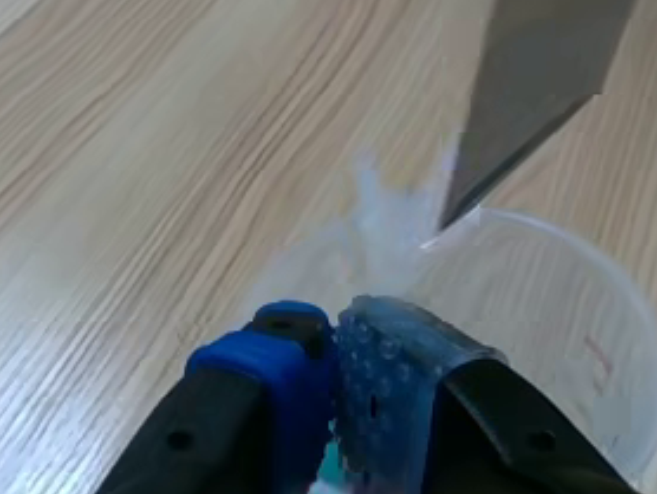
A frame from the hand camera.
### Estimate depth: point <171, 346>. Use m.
0.309 meters from the camera.

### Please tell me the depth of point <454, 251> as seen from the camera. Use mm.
About 243 millimeters from the camera.

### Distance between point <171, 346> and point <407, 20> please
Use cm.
21.4 centimeters

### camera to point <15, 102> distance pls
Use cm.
I'd say 39.2 centimeters.

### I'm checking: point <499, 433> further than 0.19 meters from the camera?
no

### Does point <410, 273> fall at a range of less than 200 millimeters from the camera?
no

